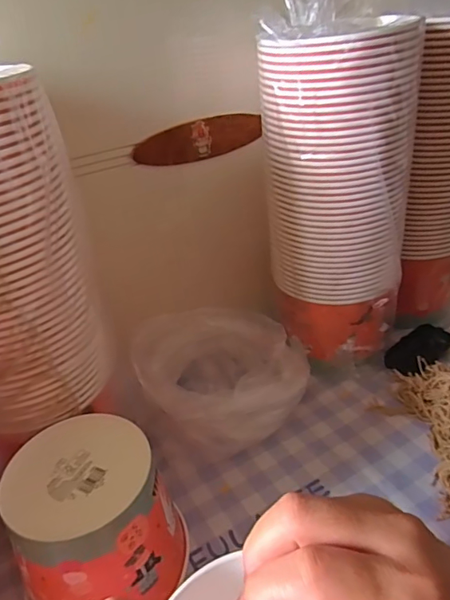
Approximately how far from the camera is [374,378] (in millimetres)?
664

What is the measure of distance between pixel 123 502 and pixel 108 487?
2.3 cm

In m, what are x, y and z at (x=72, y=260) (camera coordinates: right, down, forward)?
(-0.141, -0.036, 0.430)

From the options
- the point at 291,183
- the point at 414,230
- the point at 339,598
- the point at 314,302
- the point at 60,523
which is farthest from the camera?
the point at 414,230

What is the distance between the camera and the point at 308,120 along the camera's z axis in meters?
0.484

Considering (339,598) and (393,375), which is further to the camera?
(393,375)

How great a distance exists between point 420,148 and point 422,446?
375 millimetres

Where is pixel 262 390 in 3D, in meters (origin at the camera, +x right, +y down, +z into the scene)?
(0.042, 0.103, 0.547)

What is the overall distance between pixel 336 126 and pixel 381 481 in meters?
0.384

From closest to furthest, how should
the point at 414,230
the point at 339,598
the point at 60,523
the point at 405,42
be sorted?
the point at 339,598 → the point at 60,523 → the point at 405,42 → the point at 414,230

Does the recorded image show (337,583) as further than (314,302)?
No

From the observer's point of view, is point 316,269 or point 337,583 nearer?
point 337,583

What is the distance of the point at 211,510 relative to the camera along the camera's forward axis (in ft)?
1.709

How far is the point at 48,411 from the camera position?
450 millimetres

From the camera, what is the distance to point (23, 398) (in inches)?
17.10

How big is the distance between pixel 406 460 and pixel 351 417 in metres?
0.086

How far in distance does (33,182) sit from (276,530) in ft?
0.985

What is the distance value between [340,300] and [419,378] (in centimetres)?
15.7

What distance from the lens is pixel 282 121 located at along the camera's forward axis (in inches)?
19.69

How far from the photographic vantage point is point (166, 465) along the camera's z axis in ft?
1.818

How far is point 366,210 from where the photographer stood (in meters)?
0.526

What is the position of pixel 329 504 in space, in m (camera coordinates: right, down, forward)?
(0.042, 0.081, 0.191)

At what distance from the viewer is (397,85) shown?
1.530 ft
